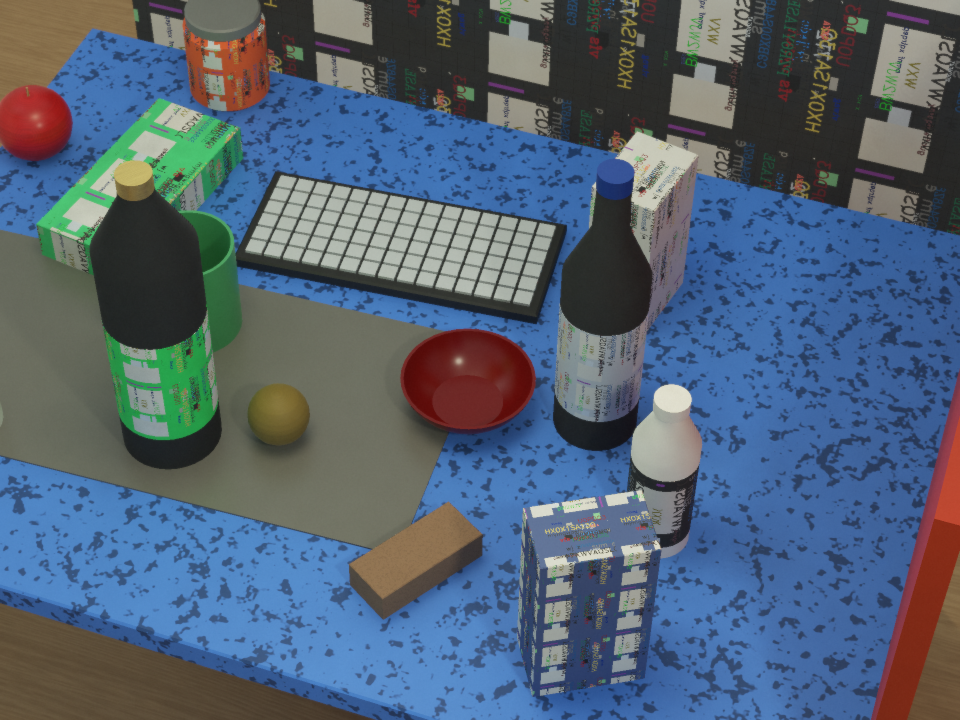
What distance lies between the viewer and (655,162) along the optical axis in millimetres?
1810

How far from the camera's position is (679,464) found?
1.626 m

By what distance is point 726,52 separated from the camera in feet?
6.782

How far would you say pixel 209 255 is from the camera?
1.884m

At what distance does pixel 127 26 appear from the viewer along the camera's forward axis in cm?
332.8

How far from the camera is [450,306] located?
1.909m

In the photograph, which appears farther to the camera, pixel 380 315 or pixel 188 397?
pixel 380 315

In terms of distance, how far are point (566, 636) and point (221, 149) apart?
2.259 feet

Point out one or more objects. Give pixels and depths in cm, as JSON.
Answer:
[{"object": "keyboard", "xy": [403, 247], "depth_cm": 194.4}, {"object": "ball", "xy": [278, 414], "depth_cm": 175.3}]

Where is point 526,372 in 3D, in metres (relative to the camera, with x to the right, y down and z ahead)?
(0.042, 0.011, 1.817)

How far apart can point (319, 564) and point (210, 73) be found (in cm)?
60.2

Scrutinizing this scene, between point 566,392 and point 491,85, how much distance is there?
56.1cm

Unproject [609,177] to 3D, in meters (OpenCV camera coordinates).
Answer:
(0.103, -0.145, 1.594)

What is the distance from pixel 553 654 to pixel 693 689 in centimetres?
12.9

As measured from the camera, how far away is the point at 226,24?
6.656 ft

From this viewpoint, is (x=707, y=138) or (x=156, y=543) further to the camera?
(x=707, y=138)

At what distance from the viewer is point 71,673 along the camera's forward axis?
2.468 meters

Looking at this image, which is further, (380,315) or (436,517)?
(380,315)
